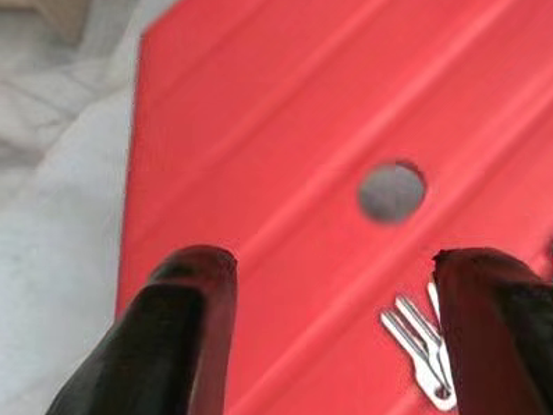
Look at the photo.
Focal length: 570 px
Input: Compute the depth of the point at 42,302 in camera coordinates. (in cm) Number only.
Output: 73.1
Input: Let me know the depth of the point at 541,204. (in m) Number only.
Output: 0.244
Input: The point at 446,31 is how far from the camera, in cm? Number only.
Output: 27.7
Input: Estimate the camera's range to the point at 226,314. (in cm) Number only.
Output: 8.6
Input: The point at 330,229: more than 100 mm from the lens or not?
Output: yes
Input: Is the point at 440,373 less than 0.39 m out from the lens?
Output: yes
